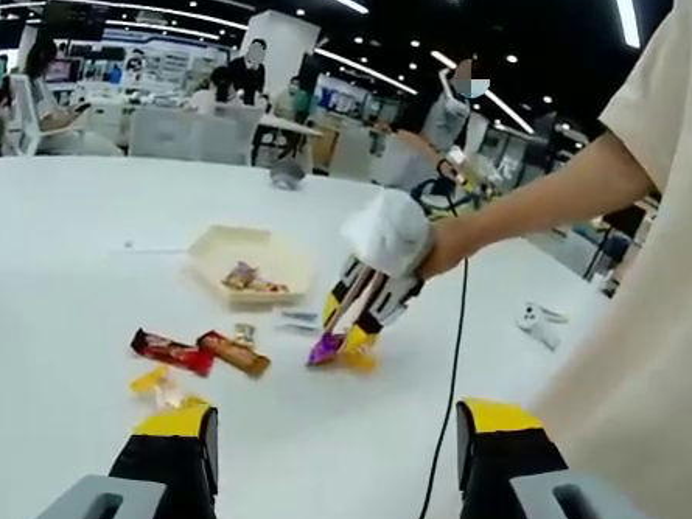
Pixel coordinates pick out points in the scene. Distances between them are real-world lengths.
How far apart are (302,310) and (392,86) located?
6.06 m

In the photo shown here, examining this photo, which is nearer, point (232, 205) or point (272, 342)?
point (272, 342)

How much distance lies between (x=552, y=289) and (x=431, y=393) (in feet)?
3.07

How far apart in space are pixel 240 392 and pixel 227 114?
2256 millimetres

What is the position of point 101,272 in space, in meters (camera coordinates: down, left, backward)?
(0.021, 0.357, -0.388)

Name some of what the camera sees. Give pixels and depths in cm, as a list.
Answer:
- purple snack (324, 345): 40.5 cm

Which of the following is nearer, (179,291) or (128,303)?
(128,303)

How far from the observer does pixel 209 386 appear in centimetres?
31.1

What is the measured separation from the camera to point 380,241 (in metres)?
0.29

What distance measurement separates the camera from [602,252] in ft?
11.44

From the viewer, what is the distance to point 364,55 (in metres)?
5.21

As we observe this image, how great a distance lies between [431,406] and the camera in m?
0.39

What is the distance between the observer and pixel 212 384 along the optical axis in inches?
12.39

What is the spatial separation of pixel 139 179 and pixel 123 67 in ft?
19.60

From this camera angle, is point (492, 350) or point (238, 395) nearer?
point (238, 395)

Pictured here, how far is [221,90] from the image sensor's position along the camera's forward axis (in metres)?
2.09

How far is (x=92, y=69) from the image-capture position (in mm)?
3993

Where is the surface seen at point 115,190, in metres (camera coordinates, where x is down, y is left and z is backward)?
(-0.163, 0.545, -0.634)
